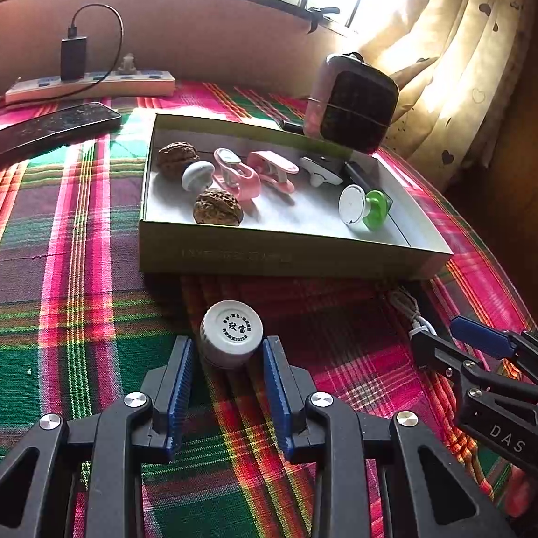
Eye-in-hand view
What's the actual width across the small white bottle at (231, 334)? Roughly 27 mm.
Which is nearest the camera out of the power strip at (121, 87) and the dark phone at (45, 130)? The dark phone.
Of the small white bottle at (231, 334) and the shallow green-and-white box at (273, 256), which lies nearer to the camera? The small white bottle.
